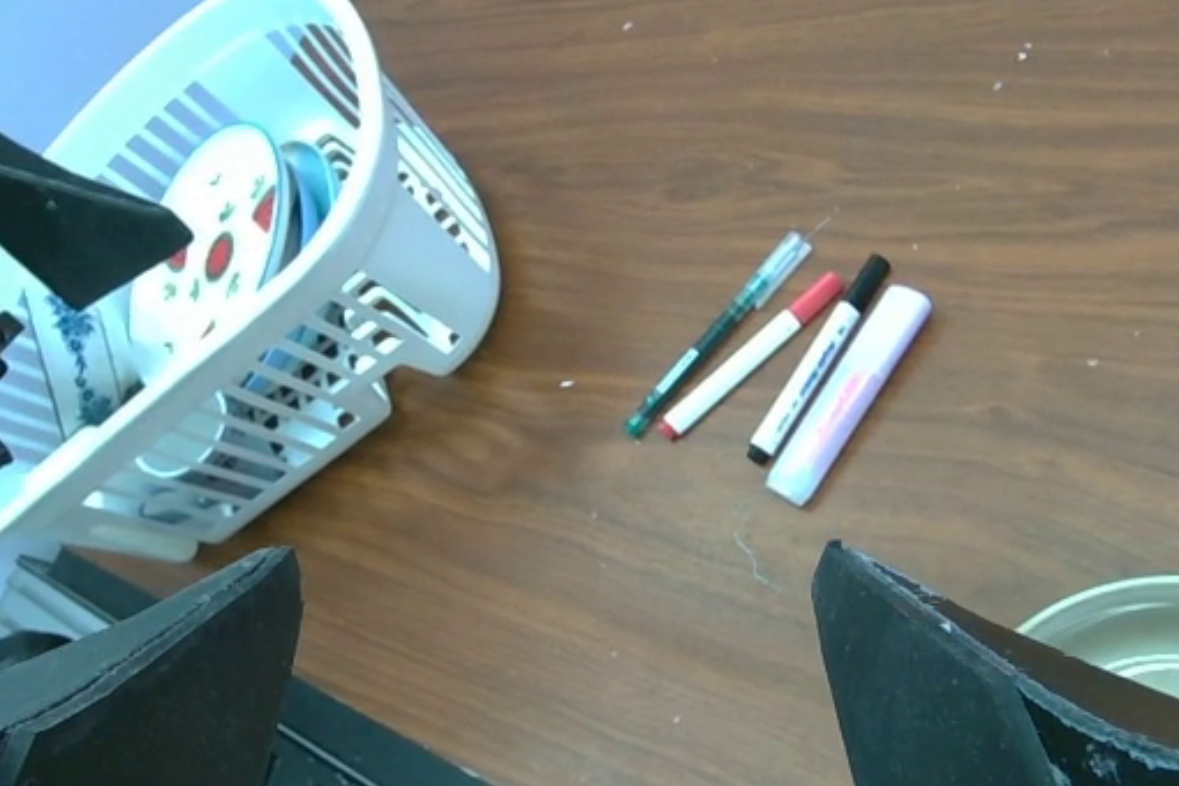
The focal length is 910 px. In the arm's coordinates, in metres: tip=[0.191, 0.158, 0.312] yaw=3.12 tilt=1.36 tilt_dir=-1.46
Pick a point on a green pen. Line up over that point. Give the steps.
Green pen: at (791, 253)
Going straight down, the gripper lands at: (931, 766)
Error right in the image ≈ -0.027 m
Error up in the image ≈ 0.269 m
Image right, in the arm's axes = (cos(yaw), sin(yaw)) = (cos(3.12), sin(3.12)) = (-1.000, 0.022)
Image up, in the arm's axes = (-sin(yaw), cos(yaw)) = (-0.022, -1.000)
Move = error right × image right + error up × image up = -0.027 × (-1.000, 0.022) + 0.269 × (-0.022, -1.000) = (0.021, -0.270) m
Goal = tip + move = (0.191, 0.158) + (0.021, -0.270) = (0.212, -0.112) m
Distance to move = √(0.021² + (-0.270)²) = 0.271 m
Lined up before the move (within 0.02 m)? 0.271 ≥ 0.02, so no
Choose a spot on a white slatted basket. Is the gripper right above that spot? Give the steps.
White slatted basket: at (391, 287)
Going straight down, the gripper lands at: (931, 766)
Error right in the image ≈ -0.222 m
Error up in the image ≈ 0.256 m
Image right, in the arm's axes = (cos(yaw), sin(yaw)) = (cos(3.12), sin(3.12)) = (-1.000, 0.022)
Image up, in the arm's axes = (-sin(yaw), cos(yaw)) = (-0.022, -1.000)
Move = error right × image right + error up × image up = -0.222 × (-1.000, 0.022) + 0.256 × (-0.022, -1.000) = (0.216, -0.261) m
Goal = tip + move = (0.191, 0.158) + (0.216, -0.261) = (0.407, -0.103) m
Distance to move = √(0.216² + (-0.261)²) = 0.339 m
Lined up (within 0.02 m)? 0.339 ≥ 0.02, so no
